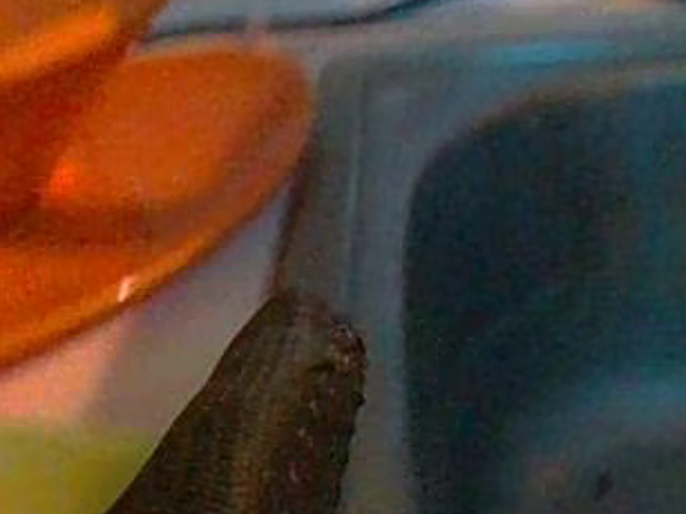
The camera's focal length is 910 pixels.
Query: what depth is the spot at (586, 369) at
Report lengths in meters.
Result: Roughly 0.389 m.
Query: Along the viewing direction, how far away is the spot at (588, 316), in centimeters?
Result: Roughly 38.2 cm.
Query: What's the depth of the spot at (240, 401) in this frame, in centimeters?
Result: Roughly 7.9 cm.
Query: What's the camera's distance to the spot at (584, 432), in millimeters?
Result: Roughly 387 mm.
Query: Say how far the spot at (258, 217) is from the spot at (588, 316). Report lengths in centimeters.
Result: Roughly 17.0 cm.
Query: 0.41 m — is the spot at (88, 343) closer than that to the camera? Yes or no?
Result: Yes.
